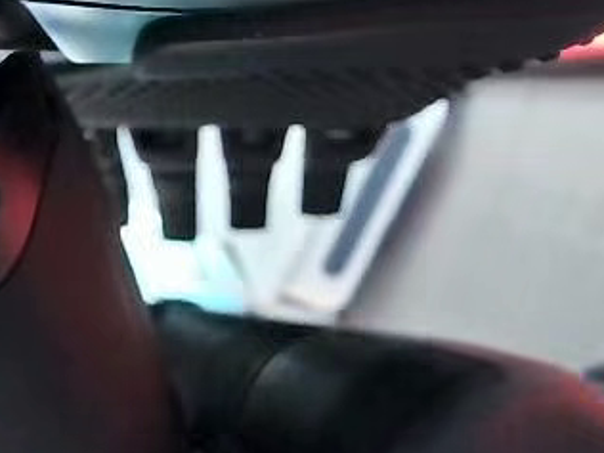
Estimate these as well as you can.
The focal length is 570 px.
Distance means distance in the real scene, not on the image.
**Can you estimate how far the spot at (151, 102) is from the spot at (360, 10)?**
around 31 mm

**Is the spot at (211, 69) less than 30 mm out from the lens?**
no

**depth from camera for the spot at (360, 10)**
around 61 mm

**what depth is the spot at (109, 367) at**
around 62 mm

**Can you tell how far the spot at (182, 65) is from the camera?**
around 65 mm

